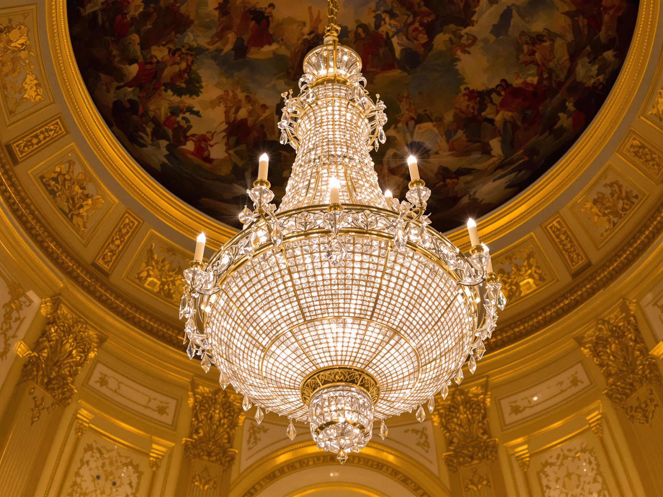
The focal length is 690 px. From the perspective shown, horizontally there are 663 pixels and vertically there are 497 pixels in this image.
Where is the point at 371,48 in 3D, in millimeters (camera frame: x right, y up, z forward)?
(683, 3411, 11828)

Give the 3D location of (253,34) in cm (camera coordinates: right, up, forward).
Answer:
(-130, 358, 1160)

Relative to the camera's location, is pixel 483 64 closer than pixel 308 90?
No

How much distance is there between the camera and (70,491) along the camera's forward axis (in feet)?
27.0

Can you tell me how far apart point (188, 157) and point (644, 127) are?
7.14 meters

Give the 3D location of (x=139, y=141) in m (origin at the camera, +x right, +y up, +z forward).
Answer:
(-3.08, 1.71, 11.13)

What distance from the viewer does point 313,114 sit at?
6.58 metres

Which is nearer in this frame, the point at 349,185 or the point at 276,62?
the point at 349,185

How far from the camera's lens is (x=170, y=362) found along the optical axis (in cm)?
1030

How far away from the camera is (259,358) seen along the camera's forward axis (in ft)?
16.5

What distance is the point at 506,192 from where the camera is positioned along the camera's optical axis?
456 inches

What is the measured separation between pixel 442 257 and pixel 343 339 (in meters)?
0.92

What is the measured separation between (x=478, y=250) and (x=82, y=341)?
6.28 m

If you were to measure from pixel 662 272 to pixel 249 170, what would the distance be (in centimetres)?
674

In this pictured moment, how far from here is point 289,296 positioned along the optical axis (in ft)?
15.9

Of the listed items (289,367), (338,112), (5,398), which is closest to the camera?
(289,367)

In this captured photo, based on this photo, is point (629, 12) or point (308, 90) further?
point (629, 12)

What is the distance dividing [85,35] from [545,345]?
26.8ft

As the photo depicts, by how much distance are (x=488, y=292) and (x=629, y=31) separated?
22.6 feet

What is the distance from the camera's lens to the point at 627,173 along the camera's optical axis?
10.3 m

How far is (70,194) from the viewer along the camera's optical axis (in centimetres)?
1020

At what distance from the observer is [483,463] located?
9399 mm

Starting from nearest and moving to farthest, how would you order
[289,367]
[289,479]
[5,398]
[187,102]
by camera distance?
[289,367] < [5,398] < [289,479] < [187,102]
